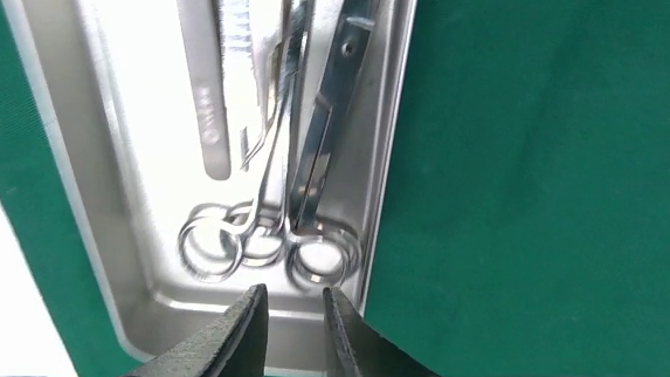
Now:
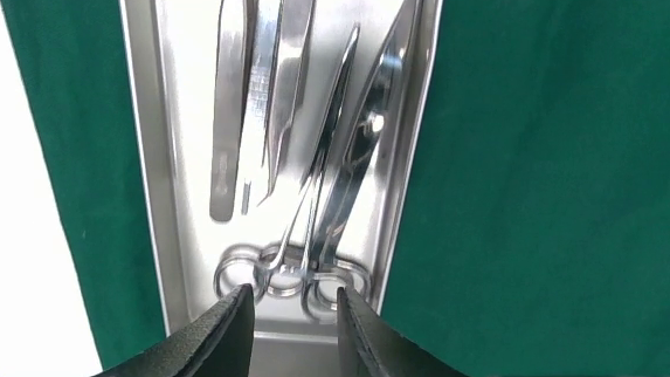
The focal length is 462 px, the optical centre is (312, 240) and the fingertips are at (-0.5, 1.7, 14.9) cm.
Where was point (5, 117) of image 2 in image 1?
out of view
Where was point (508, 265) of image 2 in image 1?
[533, 228]
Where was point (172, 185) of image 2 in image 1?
[102, 122]
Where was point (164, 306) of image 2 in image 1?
[104, 274]
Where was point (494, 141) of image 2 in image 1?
[519, 59]
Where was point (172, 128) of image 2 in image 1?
[94, 47]
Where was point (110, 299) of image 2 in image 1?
[57, 268]
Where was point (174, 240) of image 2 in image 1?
[112, 187]
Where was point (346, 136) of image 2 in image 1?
[320, 58]
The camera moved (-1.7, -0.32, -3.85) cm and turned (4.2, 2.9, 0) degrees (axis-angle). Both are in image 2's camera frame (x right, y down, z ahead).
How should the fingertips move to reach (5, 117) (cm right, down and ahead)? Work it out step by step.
Same point in image 1: out of view, so can't triangulate
Depth by eye ≈ 17.5 cm
Right of the camera ≈ -11.8 cm
Down from the camera ≈ -4.7 cm
From the fingertips = (right, down, depth) − fingertips = (-11.8, -4.7, 17.5) − (-0.5, 1.7, 14.9) = (-11.3, -6.4, 2.6) cm
Between the fingers? no
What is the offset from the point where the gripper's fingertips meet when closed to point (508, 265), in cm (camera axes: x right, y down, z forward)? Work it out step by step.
Same point in image 1: (533, 228)
Lens distortion: small
With the camera's turn undone = (533, 228) rotated by (-4.2, -2.9, 0) degrees = (505, 262)
Shift in x = 505 − 508 = -3 px, too small to triangulate
Depth by eye ≈ 20.3 cm
Right of the camera = (x − centre x) × depth / focal length = (508 − 312) × 20.3 / 462 = 8.6 cm
Down from the camera = (y − centre y) × depth / focal length = (265 − 240) × 20.3 / 462 = 1.1 cm
From the fingertips = (right, down, depth) − fingertips = (8.6, 1.1, 20.3) − (-0.5, 1.7, 14.9) = (9.1, -0.6, 5.4) cm
Between the fingers? no
